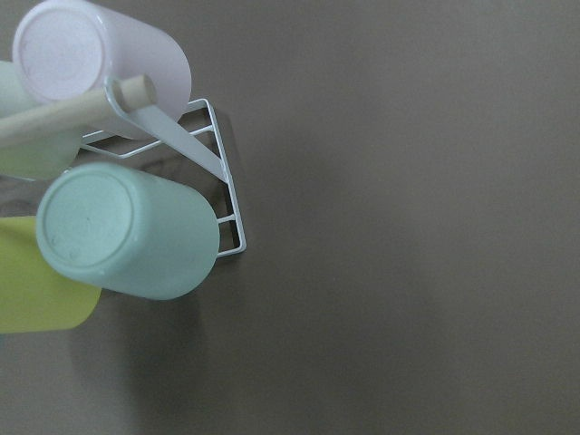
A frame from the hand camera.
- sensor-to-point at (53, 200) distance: 19.6 cm
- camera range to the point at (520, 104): 33.2 cm
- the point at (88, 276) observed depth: 18.9 cm
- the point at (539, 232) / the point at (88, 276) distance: 30.8 cm
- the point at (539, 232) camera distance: 31.9 cm
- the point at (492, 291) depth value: 31.8 cm
